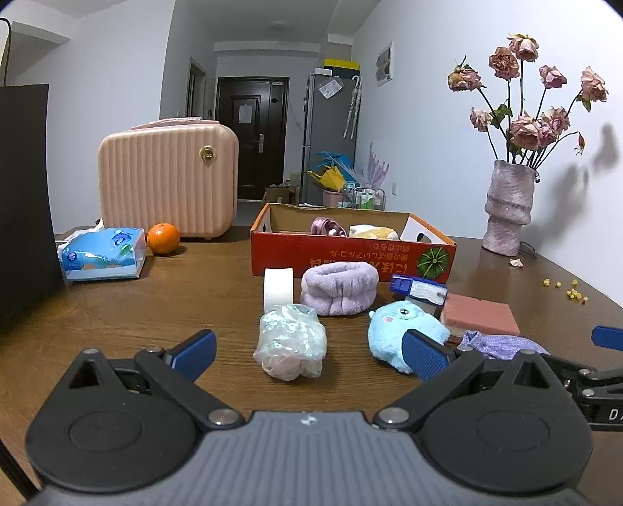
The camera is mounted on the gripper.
I want the depth gap: how far behind the small blue box at pixel x=419, y=290 is the pink suitcase at pixel x=169, y=180?
17.4 centimetres.
Please verify whether the lens is less than 10 centimetres from the crinkly iridescent bag at pixel x=290, y=343. Return a boolean.
False
distance from camera to the pink sponge at pixel x=481, y=313?
30.4 centimetres.
In the actual world, the blue plush toy at pixel x=391, y=334 is how far from the white tape roll at pixel x=277, y=286?
12.5 centimetres.
Which is further off, the white tape roll at pixel x=277, y=286 or the purple knit pouch at pixel x=498, y=346?
The white tape roll.
If I'm looking through this camera, how far away is the purple scrunchie at pixel x=329, y=227?
48.2 centimetres.
Tell me which of the blue plush toy at pixel x=391, y=334 and the lilac fluffy headband at pixel x=338, y=292 is more distant from the lens.
The lilac fluffy headband.
